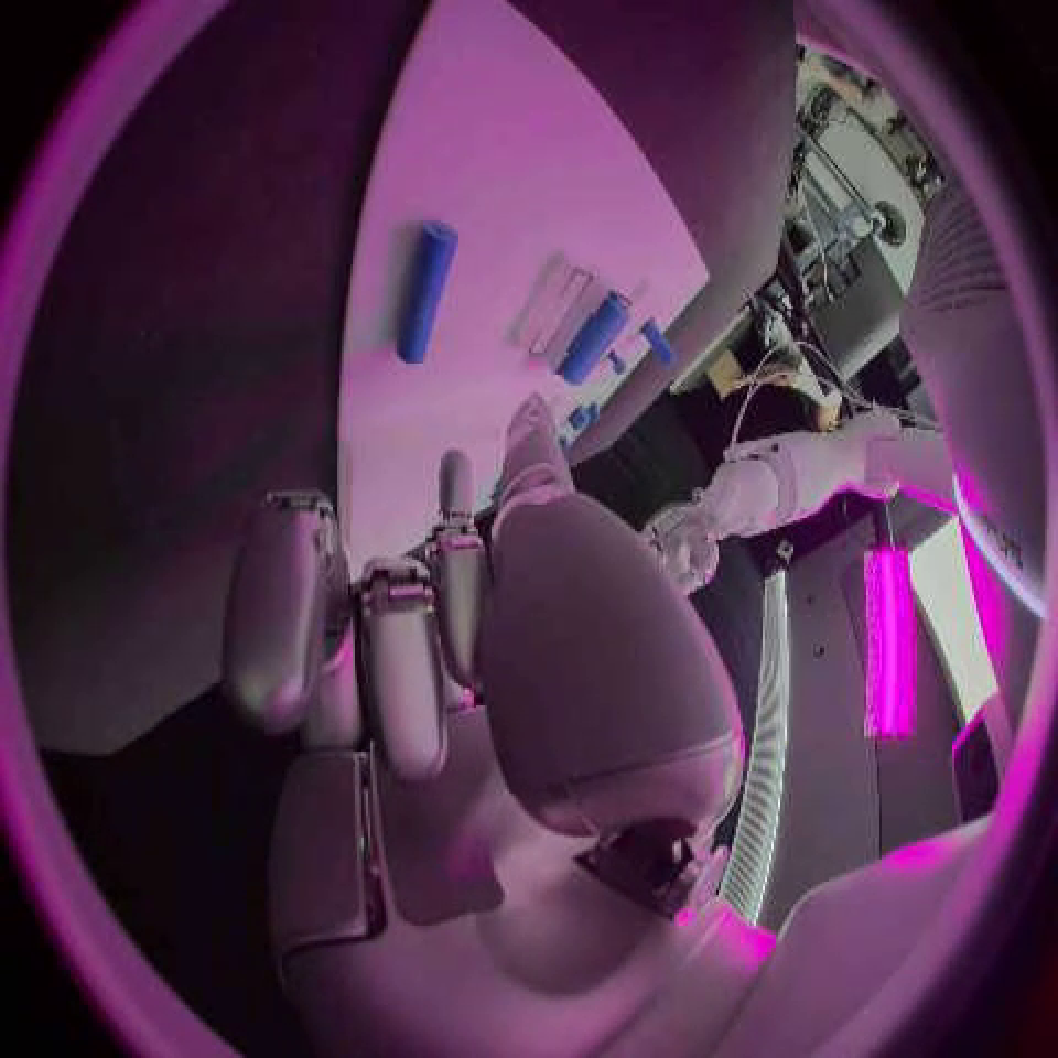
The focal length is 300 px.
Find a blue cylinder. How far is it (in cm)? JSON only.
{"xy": [435, 252], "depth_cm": 8.3}
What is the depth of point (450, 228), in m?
0.09
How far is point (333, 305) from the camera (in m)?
0.09
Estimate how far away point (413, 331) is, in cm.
10.5
